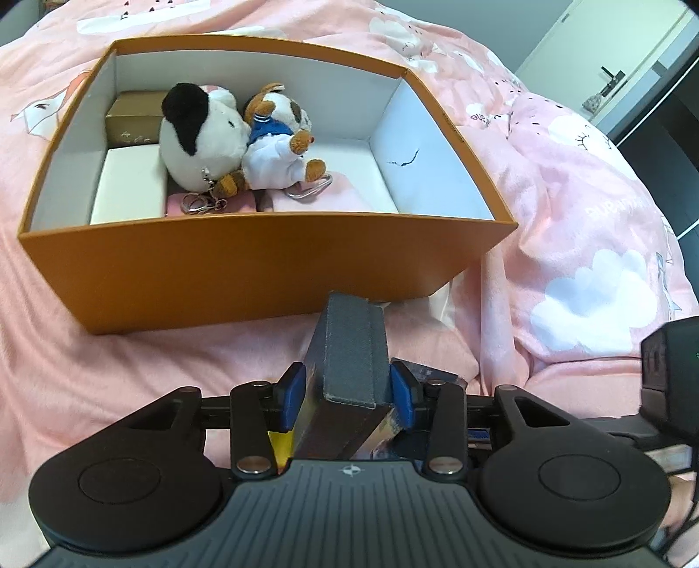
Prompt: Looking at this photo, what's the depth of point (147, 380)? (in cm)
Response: About 17 cm.

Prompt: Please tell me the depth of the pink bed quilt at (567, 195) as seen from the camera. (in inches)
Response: About 12 in.

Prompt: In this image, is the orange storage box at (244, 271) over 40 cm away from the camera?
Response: No.

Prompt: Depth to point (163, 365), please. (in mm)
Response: About 179 mm.

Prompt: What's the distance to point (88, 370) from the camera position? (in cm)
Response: About 15 cm.

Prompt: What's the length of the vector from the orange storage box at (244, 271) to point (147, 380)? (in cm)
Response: About 10 cm.

